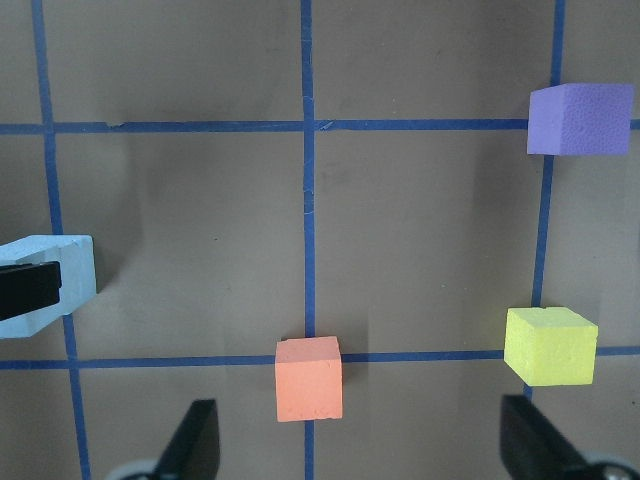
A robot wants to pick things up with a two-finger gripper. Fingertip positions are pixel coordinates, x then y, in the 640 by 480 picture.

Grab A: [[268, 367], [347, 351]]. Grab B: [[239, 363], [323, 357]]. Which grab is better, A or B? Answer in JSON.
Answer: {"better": "A", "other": "finger_hits_object"}

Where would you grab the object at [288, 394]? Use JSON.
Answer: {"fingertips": [[266, 378], [350, 373]]}

